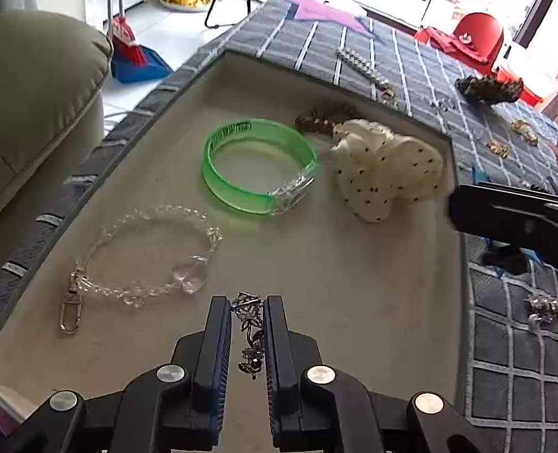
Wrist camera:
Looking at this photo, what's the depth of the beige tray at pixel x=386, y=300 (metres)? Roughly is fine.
0.20 m
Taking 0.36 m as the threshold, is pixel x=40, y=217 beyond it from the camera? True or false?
false
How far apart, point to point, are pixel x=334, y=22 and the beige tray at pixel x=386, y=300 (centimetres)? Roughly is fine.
45 cm
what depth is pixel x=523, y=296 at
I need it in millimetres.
235 mm
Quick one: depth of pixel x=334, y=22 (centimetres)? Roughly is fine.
47 cm
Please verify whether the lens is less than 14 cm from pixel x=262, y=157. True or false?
false
